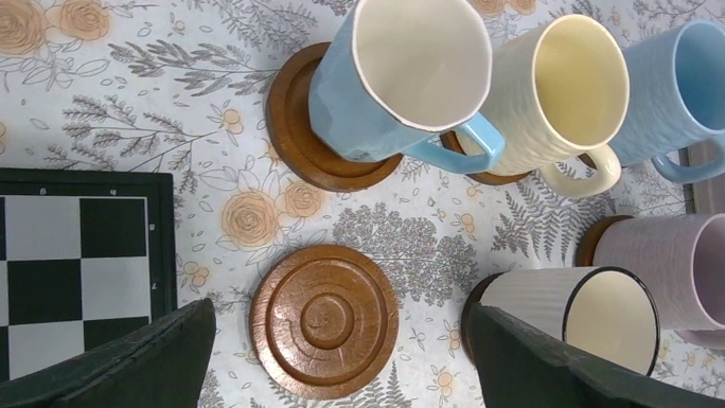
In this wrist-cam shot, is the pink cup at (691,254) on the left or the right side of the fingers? Right.
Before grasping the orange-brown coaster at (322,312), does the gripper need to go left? Yes.
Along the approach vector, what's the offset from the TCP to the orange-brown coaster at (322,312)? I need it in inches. About 3.9 in.
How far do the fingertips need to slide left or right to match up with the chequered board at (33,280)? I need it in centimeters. 17.3 cm left.
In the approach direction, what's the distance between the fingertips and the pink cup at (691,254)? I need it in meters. About 0.138 m.
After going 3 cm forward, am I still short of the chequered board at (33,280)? Yes.
